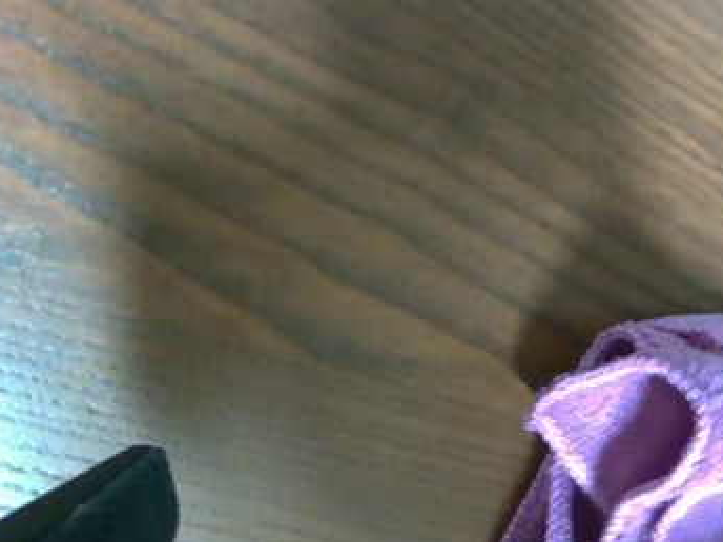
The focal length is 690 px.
From the end effector fingertips to the violet cloth at (696, 391) it is 8.2 centimetres.
